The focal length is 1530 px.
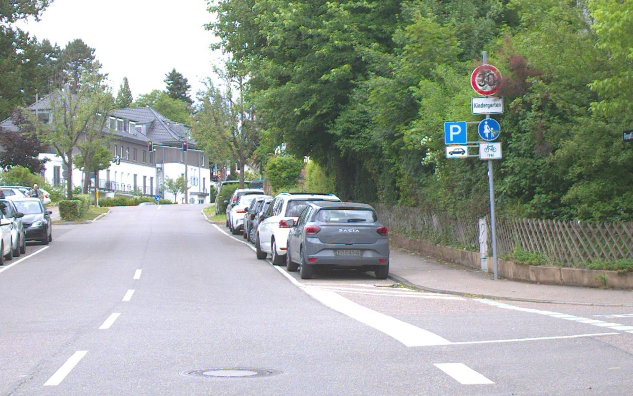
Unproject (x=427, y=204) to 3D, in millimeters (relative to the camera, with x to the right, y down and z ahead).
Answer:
(2891, 170, 39887)

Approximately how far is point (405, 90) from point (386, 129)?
5.29ft

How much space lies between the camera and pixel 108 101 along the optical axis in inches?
2863

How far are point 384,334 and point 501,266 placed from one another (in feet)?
47.3

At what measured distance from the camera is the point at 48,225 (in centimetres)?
4727

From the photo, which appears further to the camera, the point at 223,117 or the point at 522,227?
the point at 223,117

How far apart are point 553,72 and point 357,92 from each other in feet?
56.6

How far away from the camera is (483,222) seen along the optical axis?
3192cm

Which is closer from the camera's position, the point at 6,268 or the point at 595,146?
the point at 595,146

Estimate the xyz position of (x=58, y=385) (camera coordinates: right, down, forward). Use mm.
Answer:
(-2078, 1498, 12225)

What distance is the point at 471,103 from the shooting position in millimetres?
29474

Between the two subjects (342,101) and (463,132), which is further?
(342,101)

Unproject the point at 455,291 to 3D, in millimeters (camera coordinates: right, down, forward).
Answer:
(2397, 1602, 26438)

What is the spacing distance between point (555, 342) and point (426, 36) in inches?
891

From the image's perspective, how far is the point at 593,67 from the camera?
94.3 ft

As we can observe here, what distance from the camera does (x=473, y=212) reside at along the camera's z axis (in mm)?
32785

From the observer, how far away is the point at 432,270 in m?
31.7

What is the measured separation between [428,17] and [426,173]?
12.7 ft

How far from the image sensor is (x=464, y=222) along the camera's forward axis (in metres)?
34.0

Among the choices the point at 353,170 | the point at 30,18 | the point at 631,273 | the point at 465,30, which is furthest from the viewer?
the point at 353,170

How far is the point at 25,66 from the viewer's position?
135ft

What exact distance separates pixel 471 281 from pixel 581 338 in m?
13.2

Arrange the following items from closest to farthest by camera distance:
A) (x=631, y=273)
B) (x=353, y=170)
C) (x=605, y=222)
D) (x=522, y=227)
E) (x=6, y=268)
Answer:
(x=631, y=273), (x=605, y=222), (x=522, y=227), (x=6, y=268), (x=353, y=170)
